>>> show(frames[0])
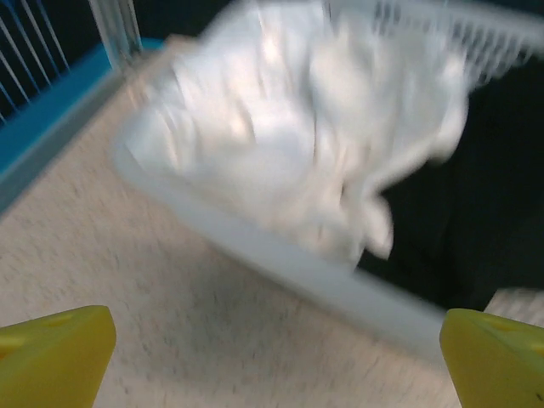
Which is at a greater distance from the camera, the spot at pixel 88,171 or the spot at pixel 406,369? the spot at pixel 88,171
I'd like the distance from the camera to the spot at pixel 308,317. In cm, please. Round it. 22 cm
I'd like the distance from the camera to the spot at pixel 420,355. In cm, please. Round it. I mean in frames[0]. 21 cm
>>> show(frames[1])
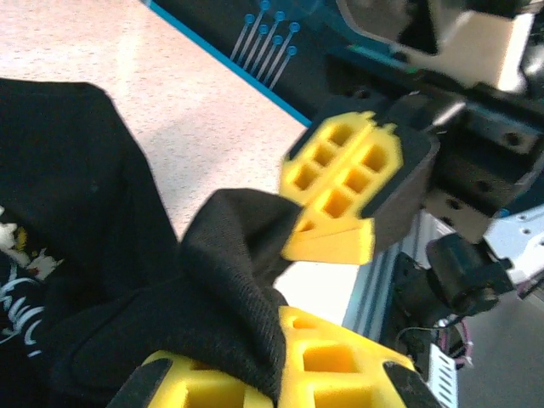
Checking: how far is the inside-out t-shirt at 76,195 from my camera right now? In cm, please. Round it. 30 cm
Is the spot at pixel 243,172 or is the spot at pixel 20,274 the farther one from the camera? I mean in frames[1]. the spot at pixel 243,172
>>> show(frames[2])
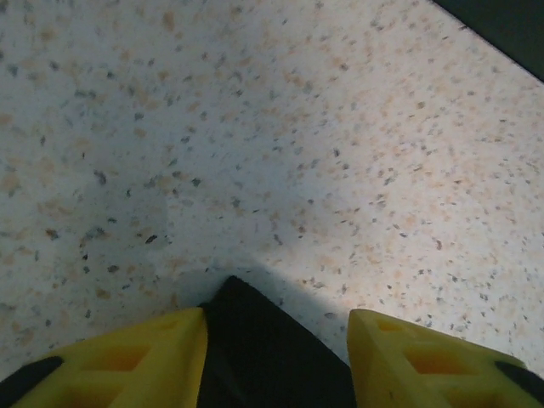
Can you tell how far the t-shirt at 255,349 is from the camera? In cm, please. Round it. 10 cm
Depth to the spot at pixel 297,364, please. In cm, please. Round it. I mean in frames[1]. 6 cm
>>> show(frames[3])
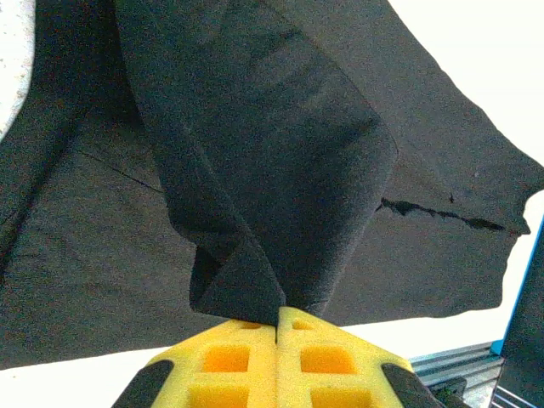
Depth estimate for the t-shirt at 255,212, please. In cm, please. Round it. 21 cm
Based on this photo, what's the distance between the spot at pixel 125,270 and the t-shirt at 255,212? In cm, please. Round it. 8 cm
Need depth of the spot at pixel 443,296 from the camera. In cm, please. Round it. 43 cm
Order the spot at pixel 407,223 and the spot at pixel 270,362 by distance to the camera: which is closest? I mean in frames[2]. the spot at pixel 270,362
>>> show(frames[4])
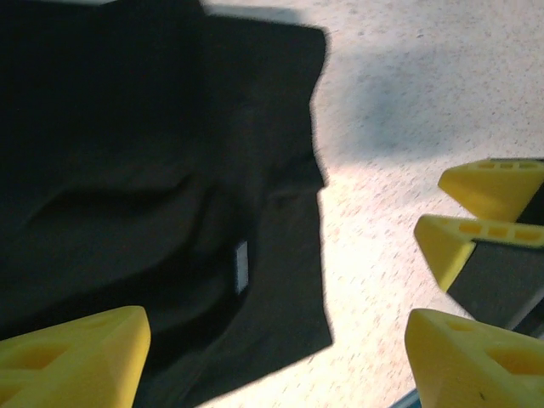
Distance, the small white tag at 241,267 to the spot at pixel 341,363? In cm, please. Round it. 15 cm
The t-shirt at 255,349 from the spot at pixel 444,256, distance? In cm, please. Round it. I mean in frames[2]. 9 cm
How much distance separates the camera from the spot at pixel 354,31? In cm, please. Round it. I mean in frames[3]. 25 cm
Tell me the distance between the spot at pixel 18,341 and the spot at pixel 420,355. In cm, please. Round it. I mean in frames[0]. 21 cm
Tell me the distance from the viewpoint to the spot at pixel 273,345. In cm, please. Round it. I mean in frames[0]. 21 cm
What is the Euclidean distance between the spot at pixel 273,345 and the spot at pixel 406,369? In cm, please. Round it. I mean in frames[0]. 8 cm
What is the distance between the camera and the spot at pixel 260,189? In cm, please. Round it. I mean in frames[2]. 11 cm
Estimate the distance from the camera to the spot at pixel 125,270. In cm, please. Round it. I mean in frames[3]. 19 cm
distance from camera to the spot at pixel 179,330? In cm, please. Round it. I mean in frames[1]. 7 cm
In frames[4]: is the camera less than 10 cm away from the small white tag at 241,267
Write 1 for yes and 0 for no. 0
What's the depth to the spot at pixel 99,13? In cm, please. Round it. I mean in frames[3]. 15 cm
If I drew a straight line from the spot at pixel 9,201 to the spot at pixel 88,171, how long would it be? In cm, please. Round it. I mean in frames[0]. 6 cm
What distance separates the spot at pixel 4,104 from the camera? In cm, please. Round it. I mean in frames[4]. 15 cm
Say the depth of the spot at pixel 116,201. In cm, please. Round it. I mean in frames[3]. 17 cm
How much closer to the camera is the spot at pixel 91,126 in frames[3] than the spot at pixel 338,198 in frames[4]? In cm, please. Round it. 11 cm
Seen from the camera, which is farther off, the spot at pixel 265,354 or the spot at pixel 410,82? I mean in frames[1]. the spot at pixel 410,82
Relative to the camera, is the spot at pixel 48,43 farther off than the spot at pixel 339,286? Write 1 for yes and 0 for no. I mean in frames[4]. 0
